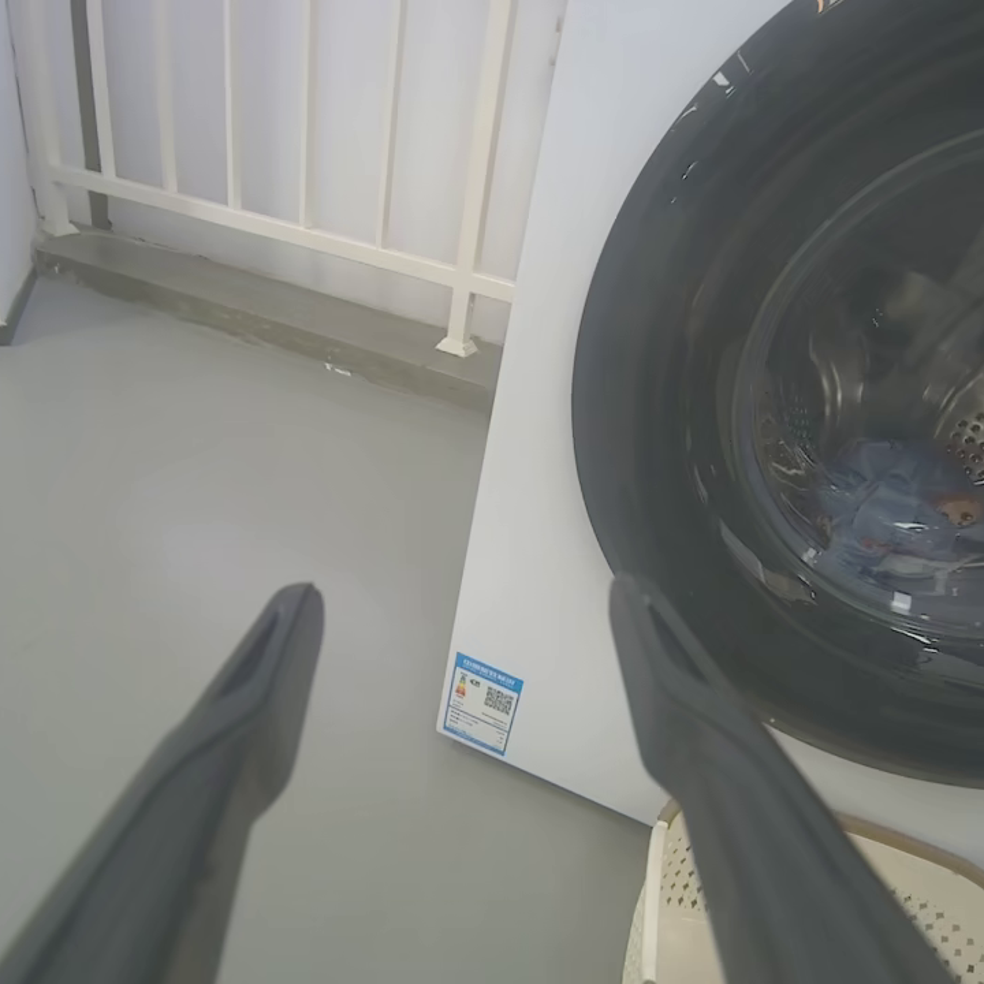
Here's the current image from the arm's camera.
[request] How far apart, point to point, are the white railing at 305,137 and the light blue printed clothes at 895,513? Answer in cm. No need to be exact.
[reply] 125 cm.
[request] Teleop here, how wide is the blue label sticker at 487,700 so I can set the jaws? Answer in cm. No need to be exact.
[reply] 6 cm.
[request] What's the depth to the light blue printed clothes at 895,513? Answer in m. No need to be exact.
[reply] 0.47 m.
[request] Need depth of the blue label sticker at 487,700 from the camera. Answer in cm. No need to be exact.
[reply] 61 cm.
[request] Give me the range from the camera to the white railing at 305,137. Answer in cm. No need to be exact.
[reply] 126 cm.
